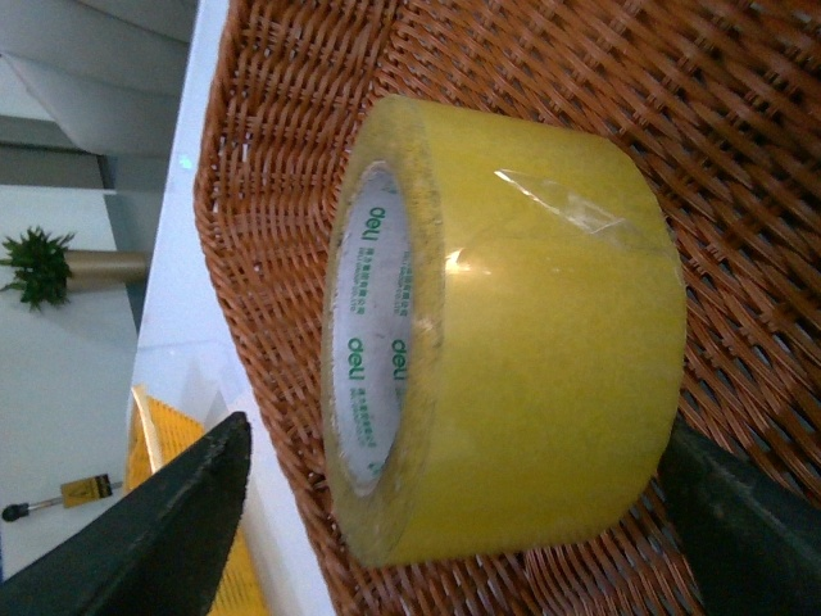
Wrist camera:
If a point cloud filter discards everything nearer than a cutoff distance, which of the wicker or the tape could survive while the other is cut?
the wicker
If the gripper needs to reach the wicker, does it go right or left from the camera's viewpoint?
right
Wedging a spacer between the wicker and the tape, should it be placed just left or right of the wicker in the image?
left
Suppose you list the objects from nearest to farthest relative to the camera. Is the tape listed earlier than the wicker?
yes
